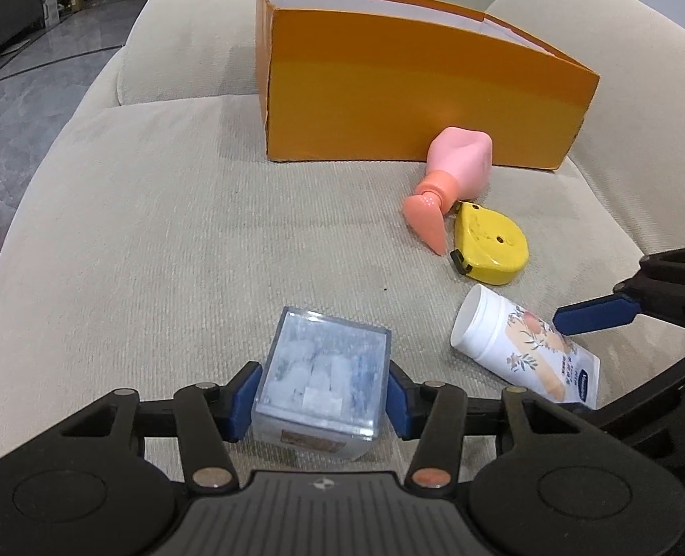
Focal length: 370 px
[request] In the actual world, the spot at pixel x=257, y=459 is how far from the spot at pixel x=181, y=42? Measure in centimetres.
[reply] The distance is about 45.2cm.
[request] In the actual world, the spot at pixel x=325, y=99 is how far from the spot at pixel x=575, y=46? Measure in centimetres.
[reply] The distance is about 45.9cm.
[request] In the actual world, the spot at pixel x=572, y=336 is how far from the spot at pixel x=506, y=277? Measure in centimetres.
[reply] The distance is about 6.4cm.
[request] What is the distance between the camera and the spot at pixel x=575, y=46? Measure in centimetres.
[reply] It's roughly 39.8cm from the lens.
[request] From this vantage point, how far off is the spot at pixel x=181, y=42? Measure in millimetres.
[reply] 357mm, roughly.
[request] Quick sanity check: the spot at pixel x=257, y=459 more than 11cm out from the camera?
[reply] yes
